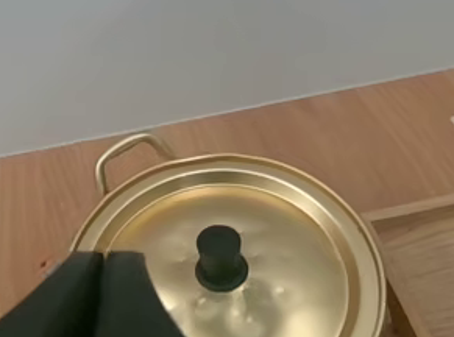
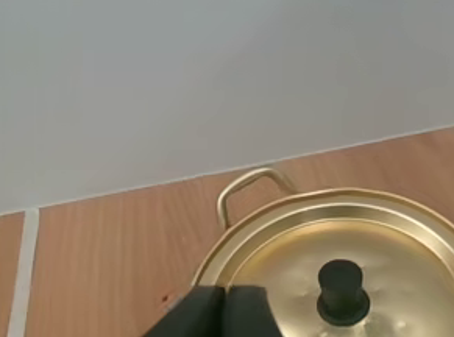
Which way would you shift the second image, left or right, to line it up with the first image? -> left
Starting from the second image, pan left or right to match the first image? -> right
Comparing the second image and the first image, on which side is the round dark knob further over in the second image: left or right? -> right
